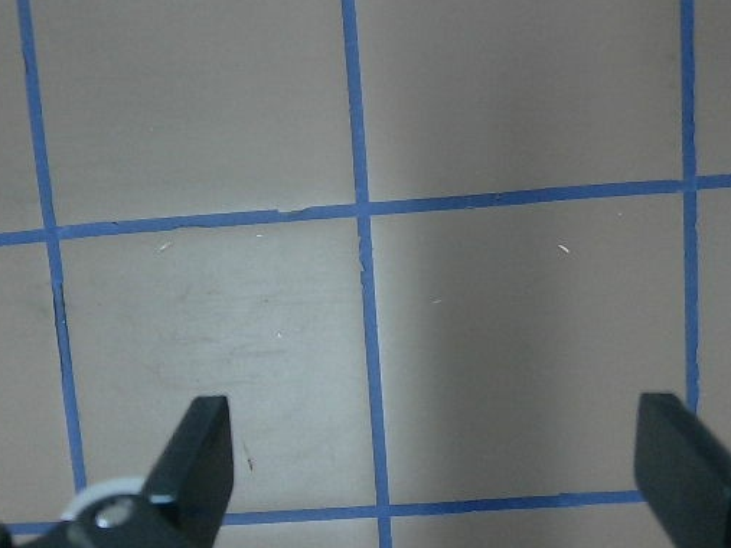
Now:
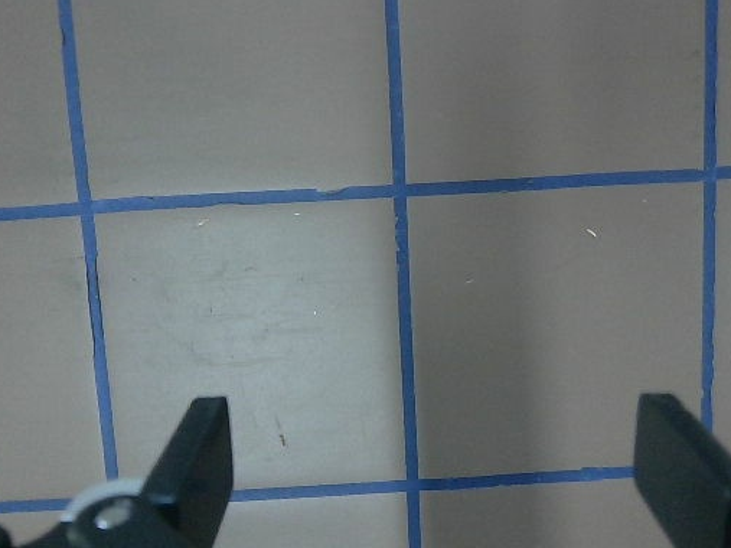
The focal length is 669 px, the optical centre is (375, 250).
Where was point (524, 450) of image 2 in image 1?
[499, 475]
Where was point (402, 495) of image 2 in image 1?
[373, 521]
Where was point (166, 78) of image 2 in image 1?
[126, 102]
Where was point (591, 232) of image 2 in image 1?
[564, 248]
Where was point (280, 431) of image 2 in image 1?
[248, 456]
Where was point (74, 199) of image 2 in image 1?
[39, 226]
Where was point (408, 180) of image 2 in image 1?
[371, 199]
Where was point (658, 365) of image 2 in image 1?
[639, 386]
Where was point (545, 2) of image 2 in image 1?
[508, 11]
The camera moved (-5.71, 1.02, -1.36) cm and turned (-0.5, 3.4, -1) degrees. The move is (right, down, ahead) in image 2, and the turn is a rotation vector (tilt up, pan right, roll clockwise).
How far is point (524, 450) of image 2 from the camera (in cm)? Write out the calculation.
Match in image 1: (499, 475)
Lens distortion: small
Without the rotation = (499, 475) rotated by (0.5, -3.4, 1) degrees = (454, 468)
Shift in x = 454 − 524 = -70 px
Pixels from centre = 454 − 375 = 79 px
Depth = (focal length × move right − pixels from centre × move ahead) ÷ shift = (669 × (-5.71) − 79 × (-1.36)) ÷ (-70) = (-3819.99 − (-107.44)) ÷ (-70) = -3712.55 ÷ (-70) = 53.0 cm
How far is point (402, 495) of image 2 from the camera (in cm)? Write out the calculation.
Match in image 1: (373, 521)
Lens distortion: small
Without the rotation = (373, 521) rotated by (0.5, -3.4, 1) degrees = (329, 514)
Shift in x = 329 − 402 = -73 px
Pixels from centre = 329 − 375 = -46 px
Depth = (focal length × move right − pixels from centre × move ahead) ÷ shift = (669 × (-5.71) − (-46) × (-1.36)) ÷ (-73) = (-3819.99 − 62.56) ÷ (-73) = -3882.55 ÷ (-73) = 53.2 cm
